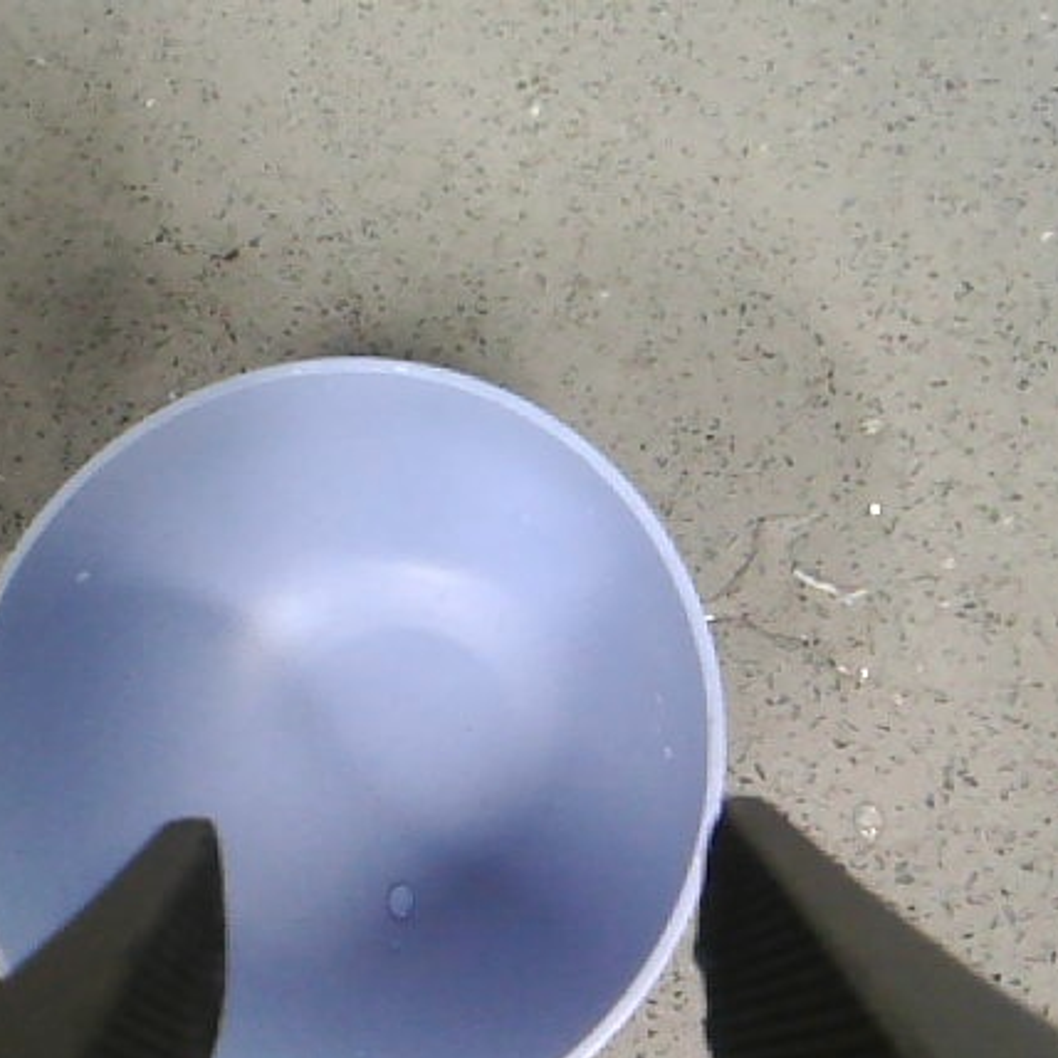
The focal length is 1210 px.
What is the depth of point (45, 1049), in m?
0.075
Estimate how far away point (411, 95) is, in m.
0.351
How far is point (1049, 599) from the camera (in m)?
0.286
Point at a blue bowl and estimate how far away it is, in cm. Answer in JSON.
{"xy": [352, 616], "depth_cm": 30.7}
